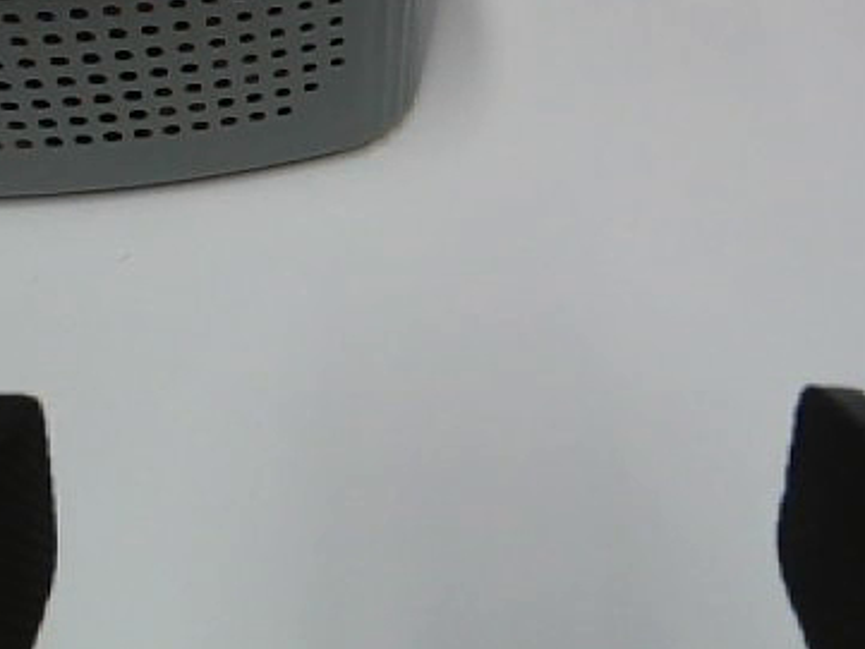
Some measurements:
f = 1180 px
* **TCP to the grey perforated laundry basket near (x=111, y=25) along tool axis:** 27.9 cm
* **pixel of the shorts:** not in frame
